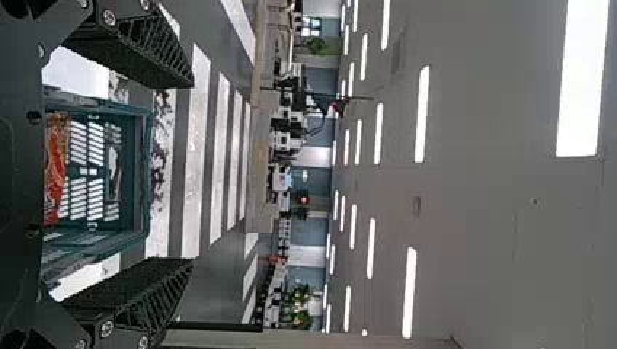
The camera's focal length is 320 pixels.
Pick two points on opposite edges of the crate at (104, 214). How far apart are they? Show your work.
True size ≈ 20.0 cm
Edges: (95, 262), (99, 99)
Size in the image = sqrt((99 - 95)^2 + (262 - 99)^2) = 163 px
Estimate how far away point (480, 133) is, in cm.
281.3
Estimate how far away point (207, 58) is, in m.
3.505
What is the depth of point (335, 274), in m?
11.052
